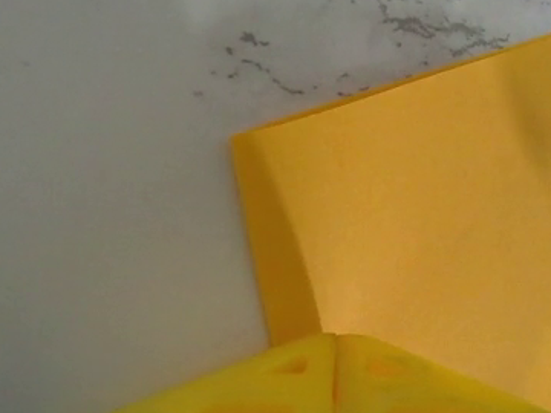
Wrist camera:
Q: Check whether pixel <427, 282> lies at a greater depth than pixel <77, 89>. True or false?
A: True
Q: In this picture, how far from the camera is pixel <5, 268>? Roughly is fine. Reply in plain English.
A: In this image, the depth of pixel <5, 268> is roughly 7 cm.
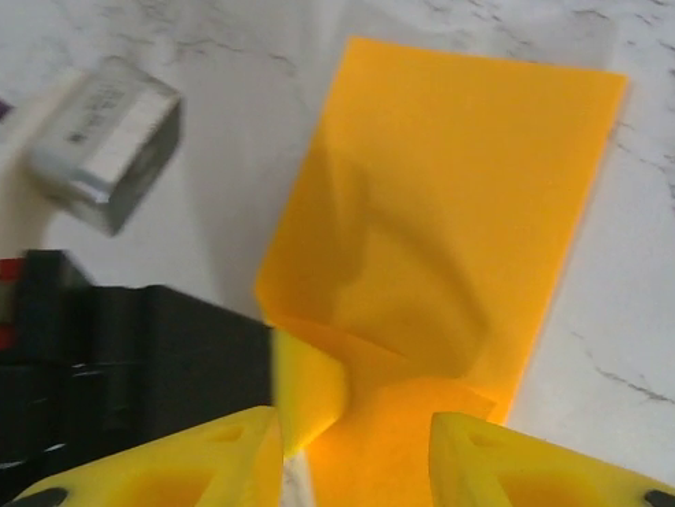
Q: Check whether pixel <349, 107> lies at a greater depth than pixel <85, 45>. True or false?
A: False
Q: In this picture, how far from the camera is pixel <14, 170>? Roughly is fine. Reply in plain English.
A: In this image, the depth of pixel <14, 170> is roughly 14 cm.
